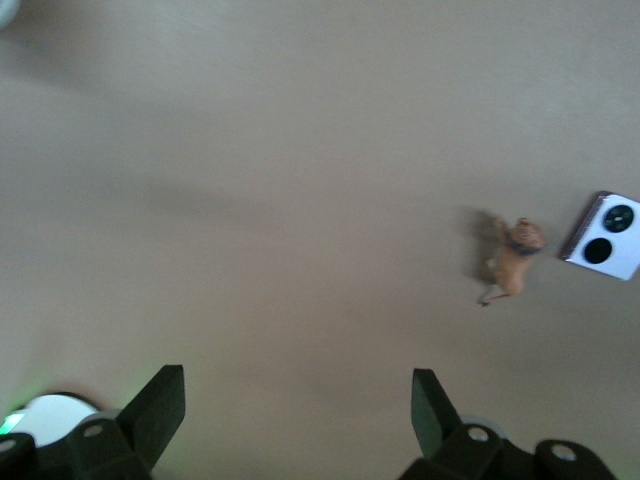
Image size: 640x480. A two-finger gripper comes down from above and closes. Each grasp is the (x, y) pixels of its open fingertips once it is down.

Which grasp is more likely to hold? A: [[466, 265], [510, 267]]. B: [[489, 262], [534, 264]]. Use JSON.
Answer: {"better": "B", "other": "finger_hits_object"}

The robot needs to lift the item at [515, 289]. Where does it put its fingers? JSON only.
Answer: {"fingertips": [[493, 255], [539, 255]]}

